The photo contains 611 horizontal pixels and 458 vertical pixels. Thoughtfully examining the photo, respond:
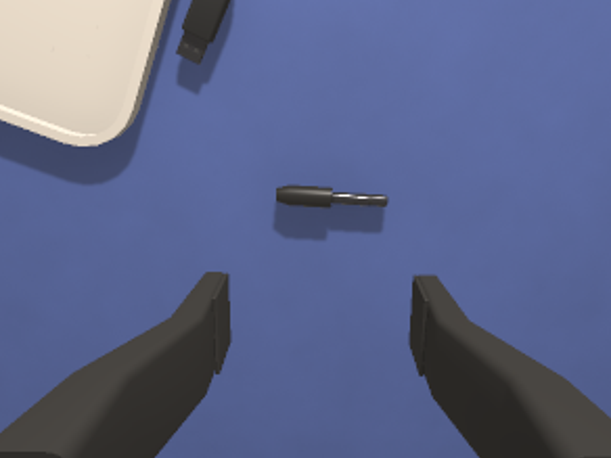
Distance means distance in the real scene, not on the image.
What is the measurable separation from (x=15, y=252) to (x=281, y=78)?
0.582 feet

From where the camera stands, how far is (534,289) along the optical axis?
292mm

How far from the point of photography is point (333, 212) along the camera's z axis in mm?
280

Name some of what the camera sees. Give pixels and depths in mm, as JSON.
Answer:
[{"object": "plug", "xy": [325, 197], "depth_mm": 267}]

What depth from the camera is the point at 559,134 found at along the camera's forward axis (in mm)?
263

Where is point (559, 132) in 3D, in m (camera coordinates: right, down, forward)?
(0.134, -0.051, 0.263)

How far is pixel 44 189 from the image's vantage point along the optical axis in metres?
0.281

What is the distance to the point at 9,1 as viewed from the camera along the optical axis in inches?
9.74

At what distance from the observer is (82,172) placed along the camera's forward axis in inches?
10.91

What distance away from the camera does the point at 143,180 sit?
0.278 m

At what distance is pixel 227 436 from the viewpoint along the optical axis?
0.330 metres

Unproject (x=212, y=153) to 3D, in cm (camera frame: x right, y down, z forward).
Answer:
(-4.9, -4.0, 27.2)
